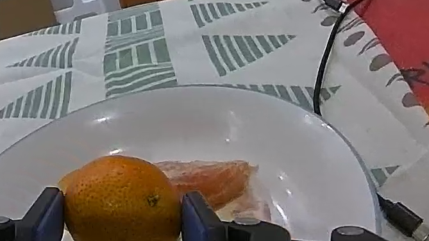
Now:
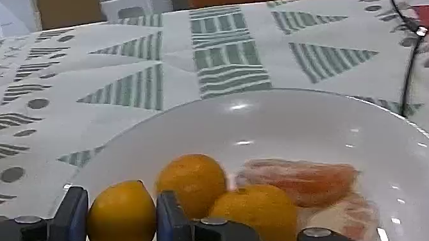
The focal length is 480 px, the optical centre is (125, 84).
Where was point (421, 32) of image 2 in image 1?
[343, 9]
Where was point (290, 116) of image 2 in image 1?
[179, 115]
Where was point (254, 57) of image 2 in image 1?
[165, 54]
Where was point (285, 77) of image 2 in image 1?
[192, 72]
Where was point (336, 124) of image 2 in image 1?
[227, 119]
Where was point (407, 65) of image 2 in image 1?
[325, 46]
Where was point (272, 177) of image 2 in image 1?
hidden
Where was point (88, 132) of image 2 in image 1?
out of view
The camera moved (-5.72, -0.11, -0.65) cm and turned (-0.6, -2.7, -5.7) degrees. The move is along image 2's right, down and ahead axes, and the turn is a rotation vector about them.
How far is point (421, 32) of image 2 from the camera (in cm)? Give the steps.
Same point in image 1: (343, 9)
Lens distortion: too large to triangulate
Estimated depth ≈ 35.8 cm
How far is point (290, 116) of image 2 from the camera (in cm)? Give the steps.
Same point in image 1: (179, 115)
Lens distortion: too large to triangulate
Estimated depth ≈ 27.7 cm
